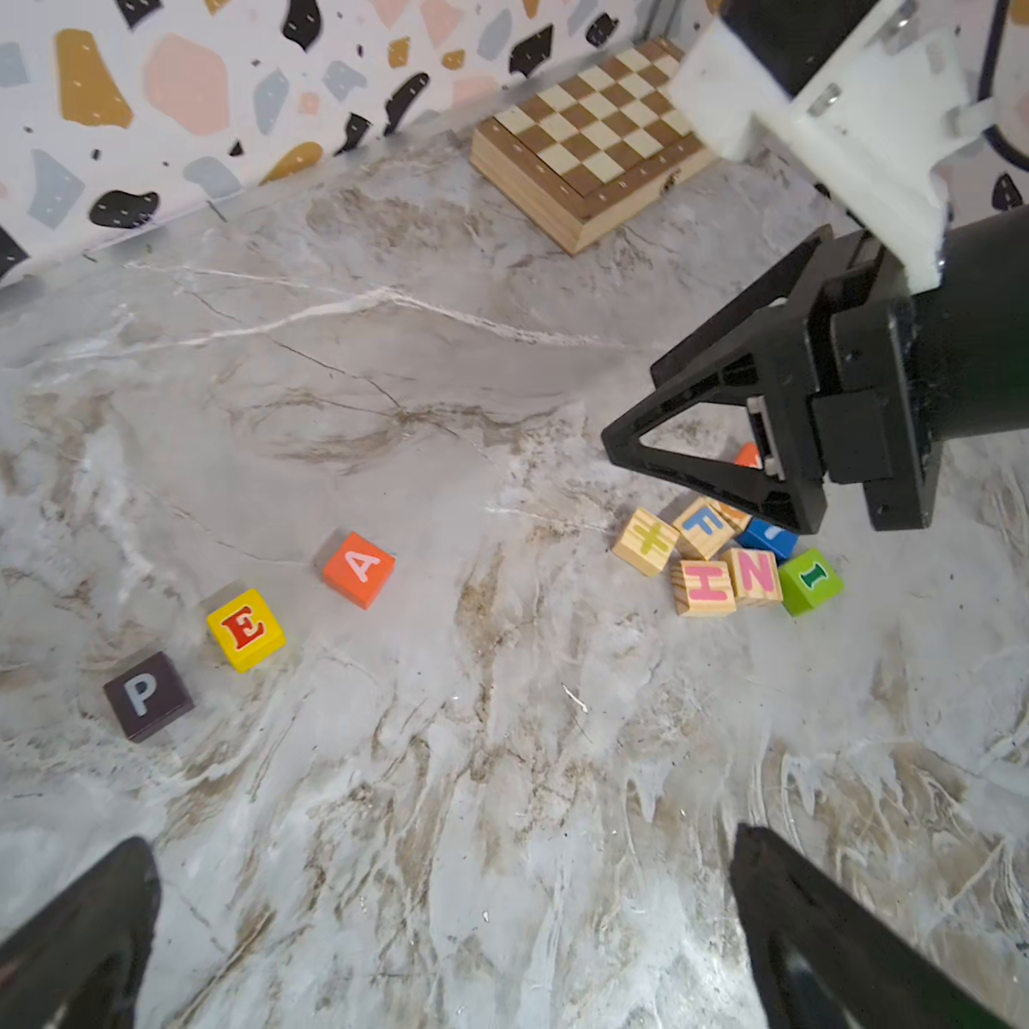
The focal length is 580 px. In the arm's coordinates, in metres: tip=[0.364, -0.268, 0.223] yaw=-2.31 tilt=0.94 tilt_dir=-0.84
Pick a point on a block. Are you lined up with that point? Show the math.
Block: at (245, 627)
Spot straight below the gripper: (391, 851)
Gap right in the picture: about -0.078 m
Gap up in the picture: about 0.095 m
Picture right, in the arm's axes = (cos(yaw), sin(yaw)) = (cos(-2.31), sin(-2.31)) = (-0.674, -0.739)
Picture up, in the arm's axes = (-sin(yaw), cos(yaw)) = (0.739, -0.674)
Move = gap right * picture right + gap up * picture up = -0.078 * (-0.674, -0.739) + 0.095 * (0.739, -0.674) = (0.123, -0.006) m
Goal = tip + move = (0.364, -0.268) + (0.123, -0.006) = (0.487, -0.274) m
Length of the move = sqrt(0.123^2 + (-0.006)^2) = 0.123 m
Lined up (within 0.02 m)? 0.123 >= 0.02, so no
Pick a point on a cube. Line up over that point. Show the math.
Cube: at (811, 580)
Spot straight below the gripper: (391, 851)
Gap right in the picture: about 0.247 m
Gap up in the picture: about 0.134 m
Picture right, in the arm's axes = (cos(yaw), sin(yaw)) = (cos(-2.31), sin(-2.31)) = (-0.674, -0.739)
Picture up, in the arm's axes = (-sin(yaw), cos(yaw)) = (0.739, -0.674)
Move = gap right * picture right + gap up * picture up = 0.247 * (-0.674, -0.739) + 0.134 * (0.739, -0.674) = (-0.067, -0.273) m
Goal = tip + move = (0.364, -0.268) + (-0.067, -0.273) = (0.297, -0.541) m
Length of the move = sqrt((-0.067)^2 + (-0.273)^2) = 0.281 m
Lined up already (within 0.02 m)? 0.281 >= 0.02, so no
